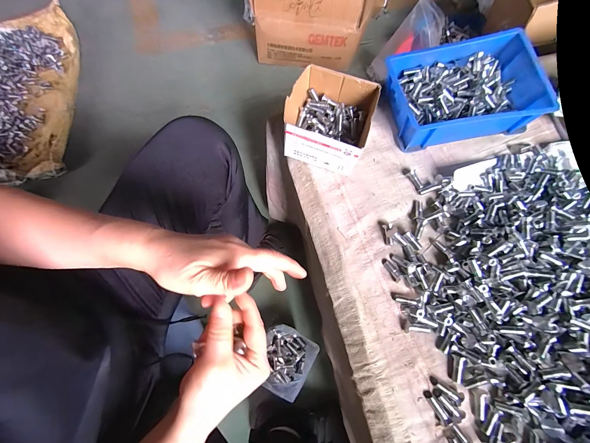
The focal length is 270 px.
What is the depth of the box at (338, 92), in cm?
47.8
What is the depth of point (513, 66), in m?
0.45
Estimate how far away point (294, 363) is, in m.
0.55
